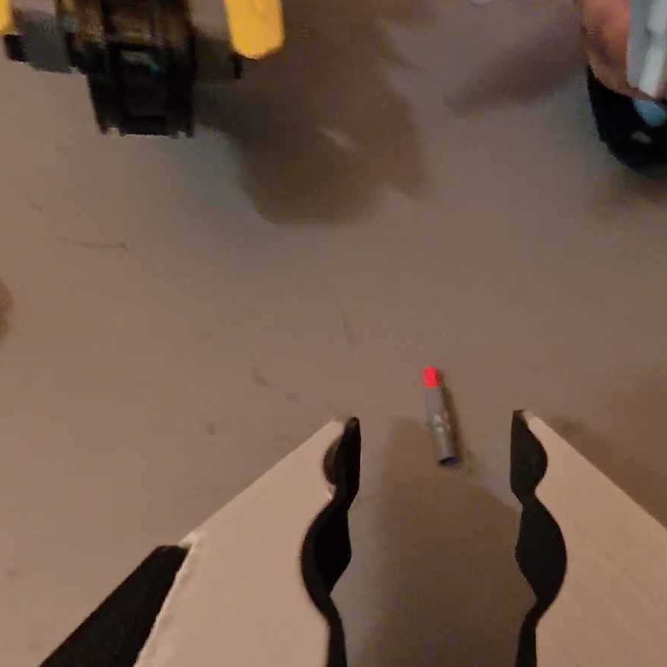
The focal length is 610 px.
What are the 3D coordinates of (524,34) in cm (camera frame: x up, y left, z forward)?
(12.4, -8.6, 29.4)

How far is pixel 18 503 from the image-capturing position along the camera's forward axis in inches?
6.48

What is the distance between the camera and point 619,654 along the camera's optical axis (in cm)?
6.4

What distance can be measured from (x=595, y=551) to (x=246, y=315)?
0.461 feet

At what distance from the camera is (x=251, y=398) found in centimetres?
18.7

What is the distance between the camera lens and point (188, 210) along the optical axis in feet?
0.726

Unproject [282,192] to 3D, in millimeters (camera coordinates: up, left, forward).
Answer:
(44, 15, 230)

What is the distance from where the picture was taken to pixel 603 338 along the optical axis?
0.697 feet

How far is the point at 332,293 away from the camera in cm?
21.0

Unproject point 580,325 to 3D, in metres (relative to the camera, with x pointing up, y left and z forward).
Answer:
(0.002, -0.089, 0.214)

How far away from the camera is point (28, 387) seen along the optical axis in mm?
183

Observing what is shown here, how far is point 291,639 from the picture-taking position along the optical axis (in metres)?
0.073

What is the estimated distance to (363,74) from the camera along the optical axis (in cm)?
26.6
